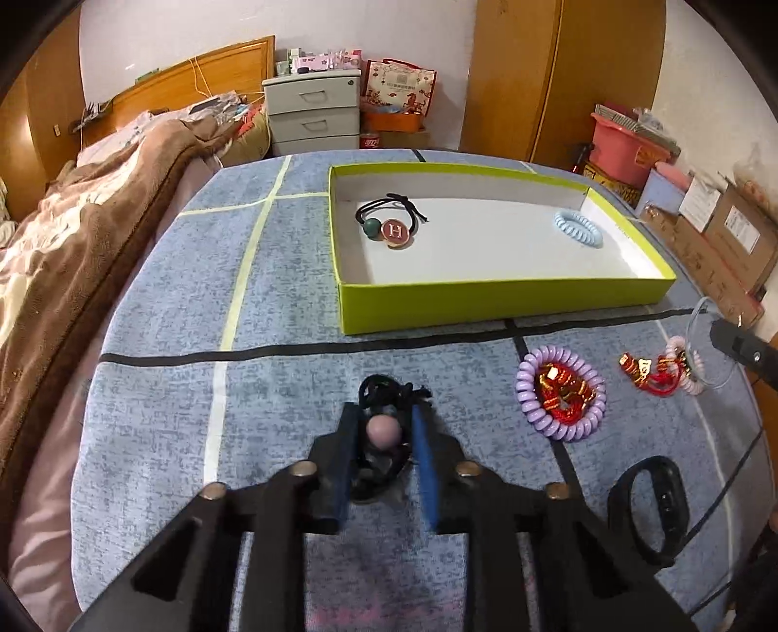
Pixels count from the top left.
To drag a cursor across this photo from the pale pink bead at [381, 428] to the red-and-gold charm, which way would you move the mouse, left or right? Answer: right
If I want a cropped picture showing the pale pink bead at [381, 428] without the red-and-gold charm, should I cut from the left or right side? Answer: right
